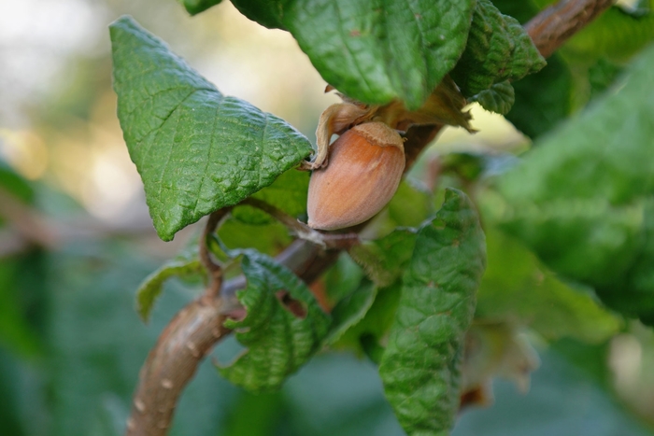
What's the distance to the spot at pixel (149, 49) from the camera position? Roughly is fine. Close to 16 centimeters.
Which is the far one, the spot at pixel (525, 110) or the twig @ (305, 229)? The more distant is the spot at pixel (525, 110).
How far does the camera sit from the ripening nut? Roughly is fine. Its depth is about 15 centimeters.
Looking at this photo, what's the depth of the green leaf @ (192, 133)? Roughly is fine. It's about 14 centimeters away.
